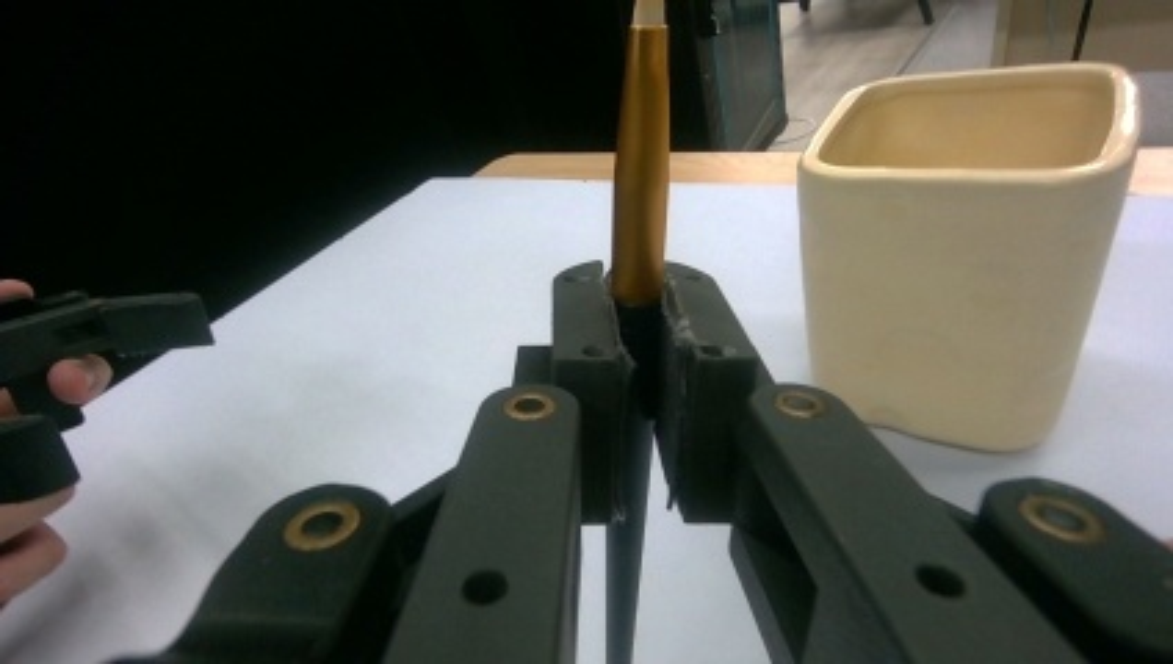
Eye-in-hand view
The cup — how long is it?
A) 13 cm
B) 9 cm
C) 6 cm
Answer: A)
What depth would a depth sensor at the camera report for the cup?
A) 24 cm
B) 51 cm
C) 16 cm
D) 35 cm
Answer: C)
